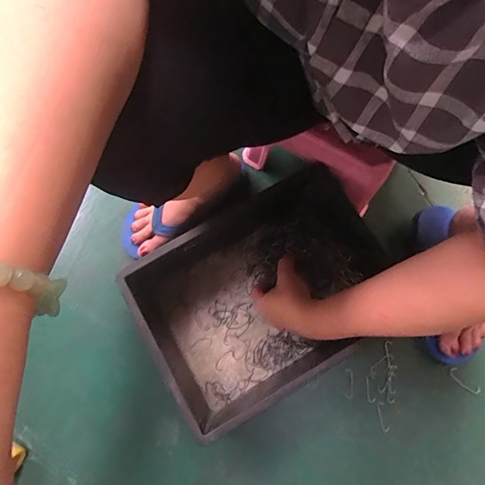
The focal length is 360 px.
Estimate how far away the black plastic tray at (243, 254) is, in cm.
53.9
